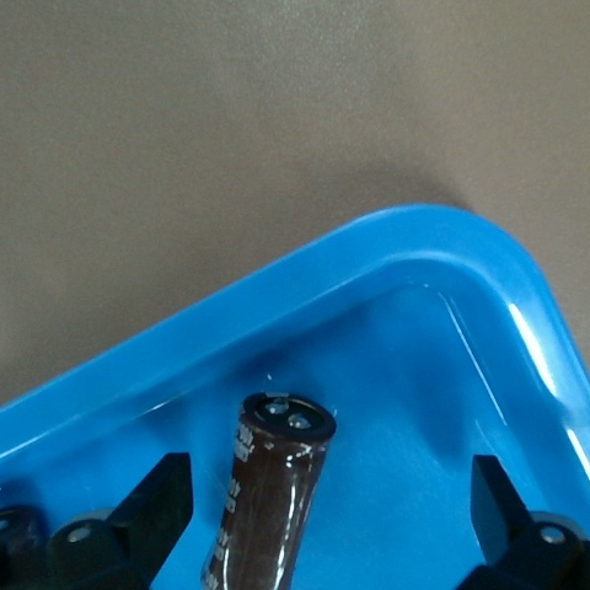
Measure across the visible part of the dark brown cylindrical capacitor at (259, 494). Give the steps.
Physical size ≈ 2.3 cm
Endpoints: (228, 487), (309, 506)
Size in pixels = √((309 − 228)² + (506 − 487)²) = 83 px
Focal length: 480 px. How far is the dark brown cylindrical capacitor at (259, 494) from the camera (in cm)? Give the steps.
Distance from the camera = focal length × physical size ÷ size in pixels = 480 × 2.3 ÷ 83 = 13.3 cm
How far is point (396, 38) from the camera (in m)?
0.139
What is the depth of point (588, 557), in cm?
10.1
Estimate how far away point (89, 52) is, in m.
0.143
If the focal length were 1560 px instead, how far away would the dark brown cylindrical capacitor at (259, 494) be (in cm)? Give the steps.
Distance from the camera = focal length × physical size ÷ size in pixels = 1560 × 2.3 ÷ 83 = 43.2 cm
